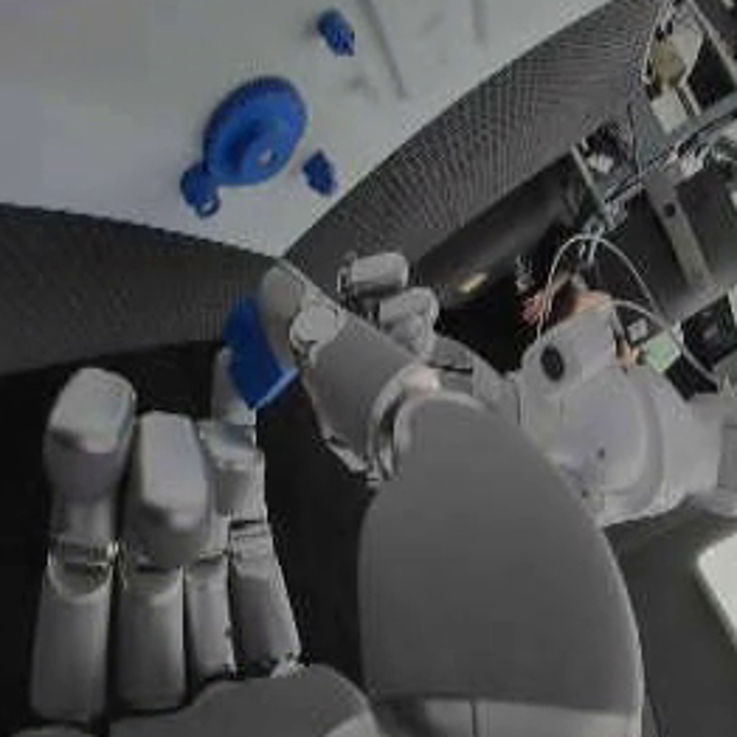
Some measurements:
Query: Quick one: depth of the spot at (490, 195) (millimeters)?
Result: 616 millimeters.
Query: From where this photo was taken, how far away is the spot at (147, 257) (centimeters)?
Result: 23.5 centimeters.
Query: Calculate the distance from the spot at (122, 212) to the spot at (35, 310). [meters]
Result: 0.083 meters.
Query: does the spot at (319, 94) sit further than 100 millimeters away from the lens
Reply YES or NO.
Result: YES.
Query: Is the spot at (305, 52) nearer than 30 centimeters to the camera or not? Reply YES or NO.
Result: YES.
